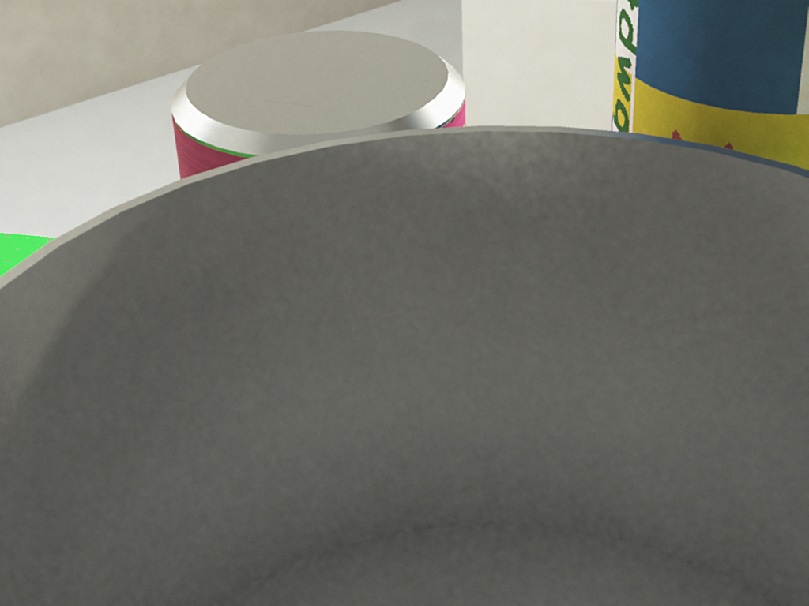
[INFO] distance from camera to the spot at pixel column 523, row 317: 34.6 centimeters
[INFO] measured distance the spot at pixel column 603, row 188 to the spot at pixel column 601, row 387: 5.3 centimeters
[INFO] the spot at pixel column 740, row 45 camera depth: 31.6 centimeters
